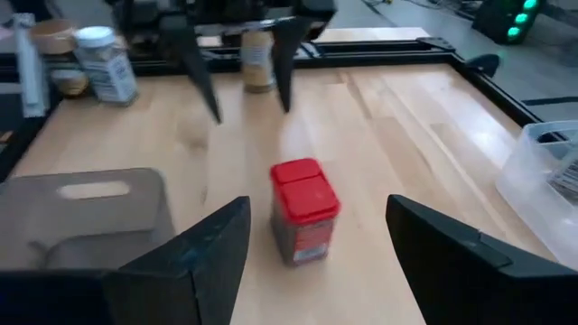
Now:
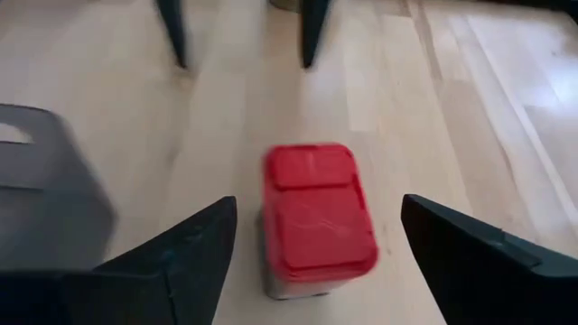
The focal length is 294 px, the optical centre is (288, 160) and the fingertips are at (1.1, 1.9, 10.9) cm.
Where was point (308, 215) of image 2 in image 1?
[299, 193]
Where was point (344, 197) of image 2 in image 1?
[317, 181]
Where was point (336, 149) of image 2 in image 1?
[308, 160]
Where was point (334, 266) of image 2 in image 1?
[319, 212]
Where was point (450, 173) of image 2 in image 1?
[388, 173]
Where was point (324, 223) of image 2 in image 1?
[309, 194]
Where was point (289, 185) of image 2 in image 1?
[286, 180]
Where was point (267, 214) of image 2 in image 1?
[277, 198]
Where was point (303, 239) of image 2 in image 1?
[300, 203]
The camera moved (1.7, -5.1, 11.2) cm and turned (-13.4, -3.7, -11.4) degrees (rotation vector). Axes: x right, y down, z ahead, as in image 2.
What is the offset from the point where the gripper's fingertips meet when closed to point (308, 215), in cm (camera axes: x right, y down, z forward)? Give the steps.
Match in image 1: (299, 193)
Lens distortion: small
With the camera's turn undone = (299, 193) rotated by (13.4, 3.7, 11.4) degrees = (318, 128)
Disparity in y = 128 - 215 = -87 px
Pixels from centre = 128 - 160 = -32 px
Depth = (focal length · move down - pixels from centre · move ahead) / disparity = (294 · (-5.1) - (-32) · 11.2) / (-87) = (-1499.4 - (-358.4)) / (-87) = -1141 / (-87) = 13.1 cm
Right of the camera = (x - centre x) · depth / focal length = (308 - 288) · 13.1 / 294 = 0.9 cm
Down from the camera = (y - centre y) · depth / focal length = (215 - 160) · 13.1 / 294 = 2.5 cm
From the fingertips = (right, down, depth) - fingertips = (0.9, 2.5, 13.1) - (1.1, 1.9, 10.9) = (-0.2, 0.6, 2.2) cm
Would the fingertips close on that exact spot? no
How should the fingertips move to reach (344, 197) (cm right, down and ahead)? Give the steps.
Match in image 1: (317, 181)
Lens distortion: small
With the camera's turn undone = (317, 181) rotated by (13.4, 3.7, 11.4) degrees = (339, 119)
Disparity in y = 119 - 197 = -78 px
Pixels from centre = 119 - 160 = -41 px
Depth = (focal length · move down - pixels from centre · move ahead) / disparity = (294 · (-5.1) - (-41) · 11.2) / (-78) = (-1499.4 - (-459.2)) / (-78) = -1040.2 / (-78) = 13.3 cm
Right of the camera = (x - centre x) · depth / focal length = (344 - 288) · 13.3 / 294 = 2.5 cm
Down from the camera = (y - centre y) · depth / focal length = (197 - 160) · 13.3 / 294 = 1.7 cm
From the fingertips = (right, down, depth) - fingertips = (2.5, 1.7, 13.3) - (1.1, 1.9, 10.9) = (1.4, -0.2, 2.4) cm
Would the fingertips close on that exact spot? no
